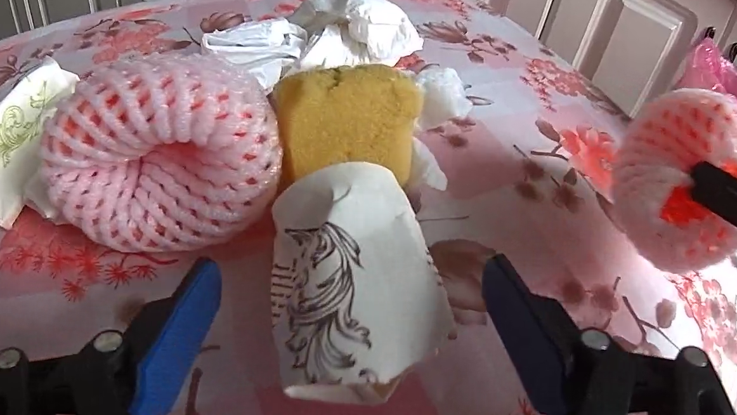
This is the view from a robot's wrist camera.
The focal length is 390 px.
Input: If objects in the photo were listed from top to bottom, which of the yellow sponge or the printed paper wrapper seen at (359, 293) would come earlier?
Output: The yellow sponge
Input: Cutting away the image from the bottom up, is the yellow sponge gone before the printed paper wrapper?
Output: No
